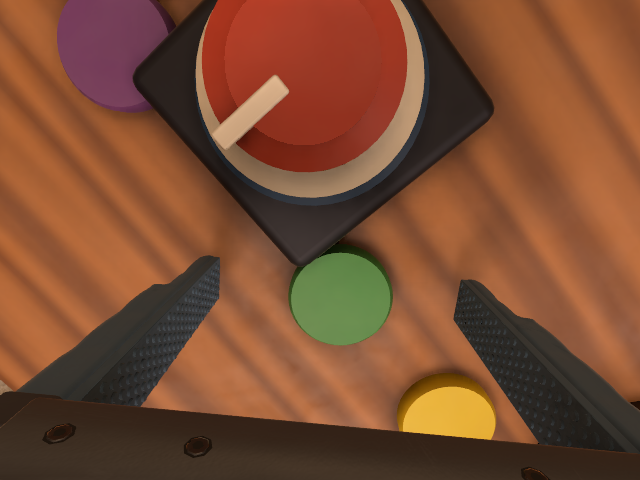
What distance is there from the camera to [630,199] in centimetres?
20.8

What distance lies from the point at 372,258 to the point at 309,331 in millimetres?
56

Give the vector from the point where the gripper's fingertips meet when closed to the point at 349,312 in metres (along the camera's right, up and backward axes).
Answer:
(0.007, -0.015, -0.010)

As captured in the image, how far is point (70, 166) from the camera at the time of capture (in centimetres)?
21.1

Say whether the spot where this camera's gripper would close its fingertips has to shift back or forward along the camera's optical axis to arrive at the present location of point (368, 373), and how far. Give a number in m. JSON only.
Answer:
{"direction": "forward", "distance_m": 0.032}

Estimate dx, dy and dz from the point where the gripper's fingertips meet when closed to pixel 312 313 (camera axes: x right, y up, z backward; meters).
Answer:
(-0.014, -0.016, -0.011)

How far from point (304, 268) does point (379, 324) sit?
0.178ft

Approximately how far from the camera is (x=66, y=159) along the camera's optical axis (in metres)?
0.211

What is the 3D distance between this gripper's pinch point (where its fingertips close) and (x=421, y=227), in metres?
0.059

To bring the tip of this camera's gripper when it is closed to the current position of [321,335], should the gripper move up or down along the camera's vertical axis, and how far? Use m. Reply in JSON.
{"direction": "down", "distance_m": 0.029}

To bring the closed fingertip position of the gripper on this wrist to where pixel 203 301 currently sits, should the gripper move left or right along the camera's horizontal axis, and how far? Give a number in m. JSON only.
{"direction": "left", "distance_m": 0.065}

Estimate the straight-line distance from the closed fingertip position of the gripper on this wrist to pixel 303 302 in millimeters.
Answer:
23

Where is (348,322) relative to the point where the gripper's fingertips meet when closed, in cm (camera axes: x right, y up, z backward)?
(0.7, -2.1, -1.1)

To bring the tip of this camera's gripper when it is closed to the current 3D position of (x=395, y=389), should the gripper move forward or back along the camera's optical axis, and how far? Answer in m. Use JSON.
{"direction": "forward", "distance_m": 0.034}

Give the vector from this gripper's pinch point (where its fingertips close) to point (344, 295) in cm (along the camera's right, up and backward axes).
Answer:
(0.4, -0.5, -0.7)

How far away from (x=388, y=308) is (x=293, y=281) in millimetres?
56

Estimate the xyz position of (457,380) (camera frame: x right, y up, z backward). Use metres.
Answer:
(0.083, -0.085, -0.230)

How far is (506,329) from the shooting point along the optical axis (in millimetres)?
150

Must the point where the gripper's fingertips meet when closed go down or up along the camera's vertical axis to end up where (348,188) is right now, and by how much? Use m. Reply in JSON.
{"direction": "up", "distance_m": 0.048}

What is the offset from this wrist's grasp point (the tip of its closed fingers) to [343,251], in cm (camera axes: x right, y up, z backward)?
(0.3, 2.0, -0.2)
